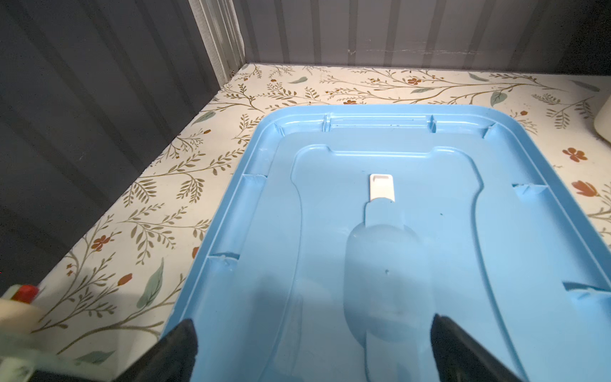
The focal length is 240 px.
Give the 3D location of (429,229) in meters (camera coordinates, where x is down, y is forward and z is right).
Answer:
(0.025, 0.167, 0.088)

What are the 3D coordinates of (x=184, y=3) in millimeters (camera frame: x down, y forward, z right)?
(-244, 344, -168)

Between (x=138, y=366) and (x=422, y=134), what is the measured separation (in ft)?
0.813

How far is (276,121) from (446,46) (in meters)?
0.271

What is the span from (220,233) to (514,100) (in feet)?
1.071

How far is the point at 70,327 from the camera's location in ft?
0.518

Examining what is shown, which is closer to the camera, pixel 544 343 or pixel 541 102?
pixel 544 343

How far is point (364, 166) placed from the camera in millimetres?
213

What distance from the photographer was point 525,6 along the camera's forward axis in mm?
284

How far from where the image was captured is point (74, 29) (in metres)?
0.230

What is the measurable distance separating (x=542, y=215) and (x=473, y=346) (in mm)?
147

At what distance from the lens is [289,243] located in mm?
172

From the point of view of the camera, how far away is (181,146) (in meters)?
0.271

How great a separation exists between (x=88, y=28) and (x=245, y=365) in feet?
1.024

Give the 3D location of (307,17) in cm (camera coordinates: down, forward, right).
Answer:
(-24.4, 36.5, 0.4)

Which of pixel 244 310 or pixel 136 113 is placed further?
pixel 136 113

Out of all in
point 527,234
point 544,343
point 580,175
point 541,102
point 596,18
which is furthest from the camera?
point 596,18

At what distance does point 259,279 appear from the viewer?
6.20 inches

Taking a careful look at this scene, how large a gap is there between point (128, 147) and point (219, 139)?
11.2 centimetres

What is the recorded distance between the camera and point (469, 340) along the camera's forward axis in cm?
7.5

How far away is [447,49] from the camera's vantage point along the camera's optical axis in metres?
0.337

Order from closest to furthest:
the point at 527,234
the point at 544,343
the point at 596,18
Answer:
the point at 544,343 < the point at 527,234 < the point at 596,18
